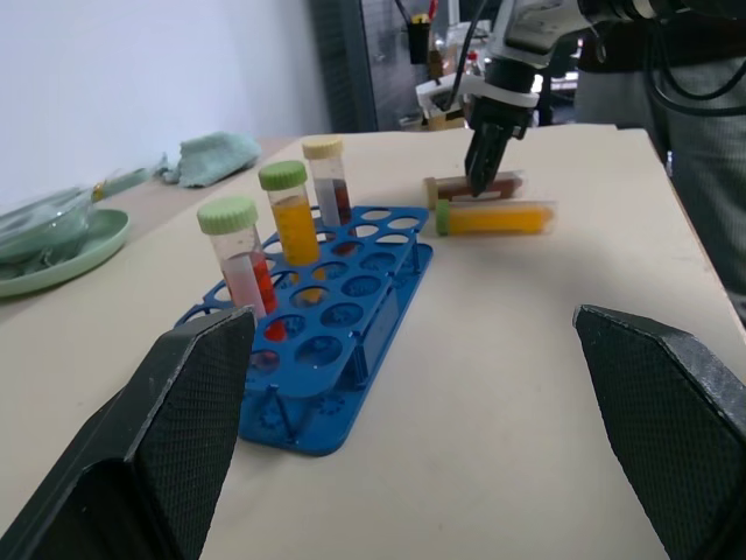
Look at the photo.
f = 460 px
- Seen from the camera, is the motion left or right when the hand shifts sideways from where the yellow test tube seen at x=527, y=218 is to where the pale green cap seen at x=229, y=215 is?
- Left.
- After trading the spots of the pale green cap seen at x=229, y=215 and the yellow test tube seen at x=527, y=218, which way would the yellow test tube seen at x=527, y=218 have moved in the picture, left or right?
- Left.
